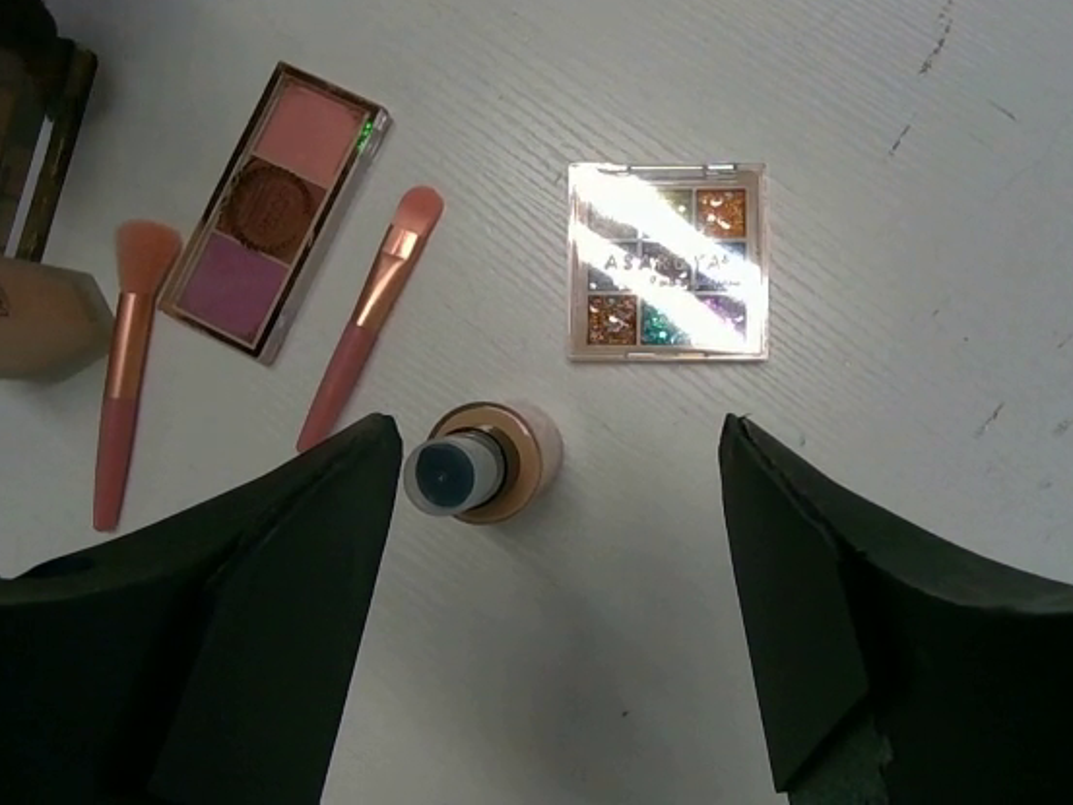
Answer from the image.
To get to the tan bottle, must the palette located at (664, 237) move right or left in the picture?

left

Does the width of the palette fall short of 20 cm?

yes

